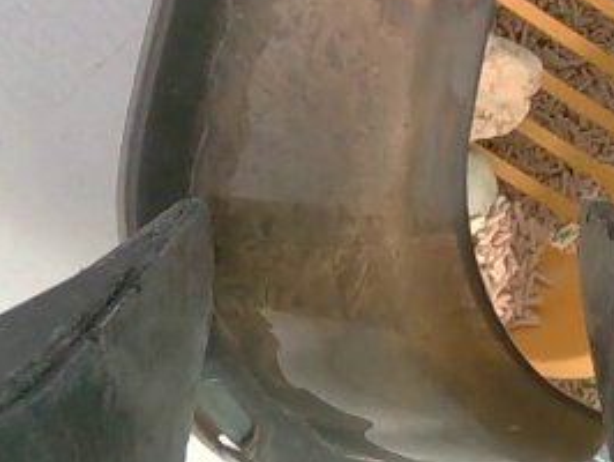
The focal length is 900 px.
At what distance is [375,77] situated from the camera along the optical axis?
11.8 cm

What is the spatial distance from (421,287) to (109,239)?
0.109 m

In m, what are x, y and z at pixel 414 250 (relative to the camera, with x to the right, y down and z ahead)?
(0.015, 0.002, 0.123)

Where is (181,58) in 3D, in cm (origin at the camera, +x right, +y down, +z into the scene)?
(-1.9, -2.6, 13.6)

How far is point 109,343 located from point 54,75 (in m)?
0.122

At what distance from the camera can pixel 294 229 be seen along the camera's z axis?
13.0cm

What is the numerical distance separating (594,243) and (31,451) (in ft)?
0.281

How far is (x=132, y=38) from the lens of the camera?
214 millimetres

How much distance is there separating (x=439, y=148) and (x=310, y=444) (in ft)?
0.205

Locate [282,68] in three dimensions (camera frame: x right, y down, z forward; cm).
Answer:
(-0.3, -2.3, 12.5)

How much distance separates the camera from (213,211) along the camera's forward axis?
13.8 centimetres

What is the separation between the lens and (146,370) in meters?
0.116

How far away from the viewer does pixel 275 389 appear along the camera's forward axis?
14.6 centimetres

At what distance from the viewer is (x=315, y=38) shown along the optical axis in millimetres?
121

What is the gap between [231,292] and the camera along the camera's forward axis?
0.456 feet

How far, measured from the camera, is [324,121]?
12.3 cm

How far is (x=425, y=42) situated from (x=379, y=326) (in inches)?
1.60

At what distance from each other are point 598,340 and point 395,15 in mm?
60
